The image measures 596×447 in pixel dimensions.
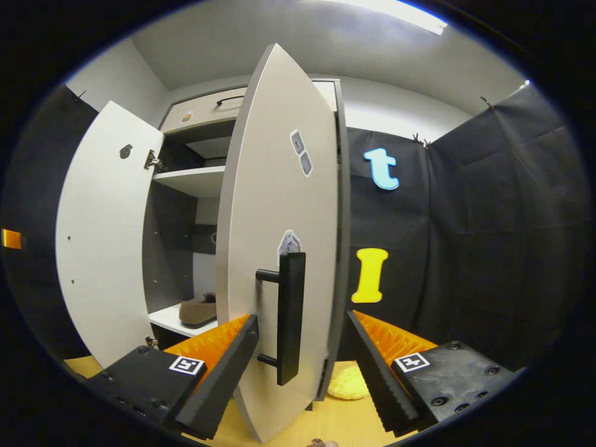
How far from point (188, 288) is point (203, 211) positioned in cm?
34.3

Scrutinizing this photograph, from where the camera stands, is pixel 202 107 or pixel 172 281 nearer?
pixel 202 107

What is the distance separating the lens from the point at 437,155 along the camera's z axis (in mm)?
848

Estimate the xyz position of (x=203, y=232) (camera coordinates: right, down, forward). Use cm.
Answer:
(-35.0, 3.6, 67.2)

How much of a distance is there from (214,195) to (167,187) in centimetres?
18.5

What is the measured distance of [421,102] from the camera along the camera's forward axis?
106.3cm

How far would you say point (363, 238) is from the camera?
37.76 inches

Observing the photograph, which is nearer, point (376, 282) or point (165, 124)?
point (165, 124)

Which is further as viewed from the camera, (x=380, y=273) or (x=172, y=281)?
(x=380, y=273)

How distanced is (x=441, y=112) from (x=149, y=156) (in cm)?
190.5

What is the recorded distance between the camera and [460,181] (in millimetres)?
706

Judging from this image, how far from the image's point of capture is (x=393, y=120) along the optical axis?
3.334ft

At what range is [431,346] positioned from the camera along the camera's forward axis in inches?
2.65

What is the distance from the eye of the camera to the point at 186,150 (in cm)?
56.3

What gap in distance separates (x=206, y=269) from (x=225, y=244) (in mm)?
626

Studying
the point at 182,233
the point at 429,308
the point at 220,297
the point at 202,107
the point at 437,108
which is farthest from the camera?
the point at 437,108

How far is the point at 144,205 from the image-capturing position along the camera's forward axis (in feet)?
1.327

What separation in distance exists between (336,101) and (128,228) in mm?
623

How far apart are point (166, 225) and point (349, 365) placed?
35.04 inches

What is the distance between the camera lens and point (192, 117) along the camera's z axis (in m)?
0.422

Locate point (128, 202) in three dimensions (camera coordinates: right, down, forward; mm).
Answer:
(-414, -62, 344)

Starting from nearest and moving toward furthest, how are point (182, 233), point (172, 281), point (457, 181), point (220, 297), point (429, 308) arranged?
point (220, 297)
point (172, 281)
point (182, 233)
point (457, 181)
point (429, 308)

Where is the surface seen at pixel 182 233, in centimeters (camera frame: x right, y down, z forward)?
(-40.5, 3.6, 60.2)
